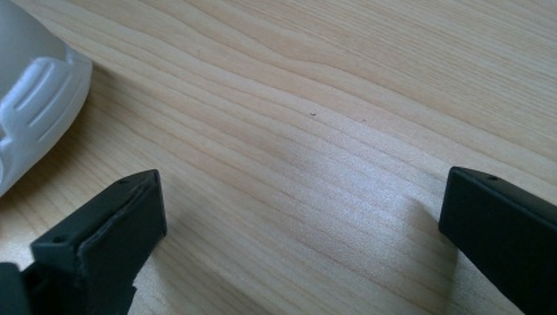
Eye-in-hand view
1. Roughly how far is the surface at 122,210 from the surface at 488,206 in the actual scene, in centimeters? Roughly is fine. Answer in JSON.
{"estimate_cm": 9}
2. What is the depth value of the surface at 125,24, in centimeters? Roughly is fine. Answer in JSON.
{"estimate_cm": 14}
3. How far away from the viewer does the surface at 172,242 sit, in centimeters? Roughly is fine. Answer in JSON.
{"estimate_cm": 9}
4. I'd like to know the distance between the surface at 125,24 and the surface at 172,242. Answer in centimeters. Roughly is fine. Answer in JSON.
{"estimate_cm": 11}
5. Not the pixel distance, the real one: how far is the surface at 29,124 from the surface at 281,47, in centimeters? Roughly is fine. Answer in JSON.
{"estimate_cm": 10}
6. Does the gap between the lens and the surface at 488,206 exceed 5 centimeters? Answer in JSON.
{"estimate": true}
